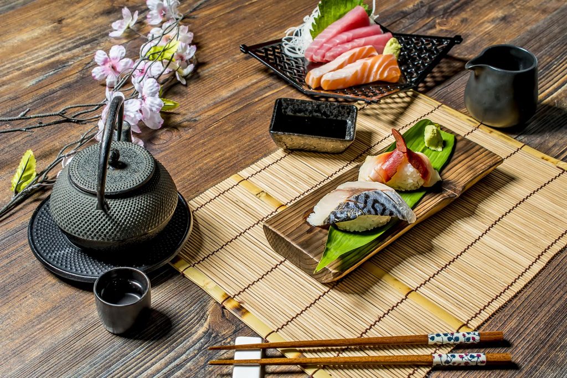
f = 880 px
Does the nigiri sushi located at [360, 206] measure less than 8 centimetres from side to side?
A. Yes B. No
A. Yes

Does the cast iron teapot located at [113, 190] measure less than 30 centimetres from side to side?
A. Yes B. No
A. Yes

